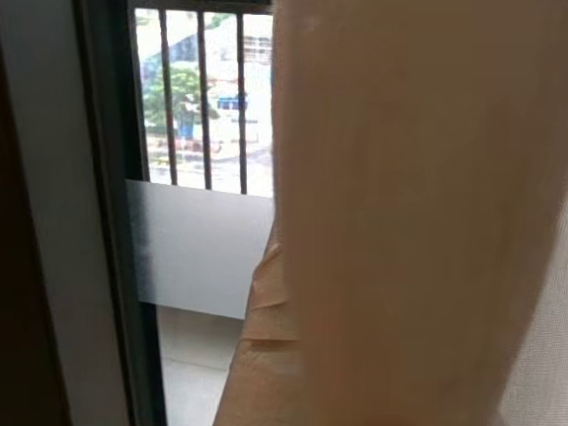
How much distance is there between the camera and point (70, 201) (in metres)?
0.297

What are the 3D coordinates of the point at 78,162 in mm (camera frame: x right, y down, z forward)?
(-96, -23, 298)

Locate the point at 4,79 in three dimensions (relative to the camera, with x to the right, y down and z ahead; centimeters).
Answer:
(-10.9, -5.2, 24.6)

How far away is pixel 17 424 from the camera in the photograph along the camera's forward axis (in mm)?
331

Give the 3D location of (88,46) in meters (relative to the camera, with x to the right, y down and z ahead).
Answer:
(-0.088, -0.075, 0.288)

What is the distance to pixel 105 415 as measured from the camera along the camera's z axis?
0.352 metres

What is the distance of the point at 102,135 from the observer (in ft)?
1.022

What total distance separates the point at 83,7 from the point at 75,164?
71 millimetres

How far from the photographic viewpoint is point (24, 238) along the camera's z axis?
0.277 metres

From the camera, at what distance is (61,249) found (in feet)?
0.968

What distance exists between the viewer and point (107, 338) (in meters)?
0.343

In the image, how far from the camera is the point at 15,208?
0.888ft

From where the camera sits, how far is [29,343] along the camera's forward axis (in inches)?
11.96
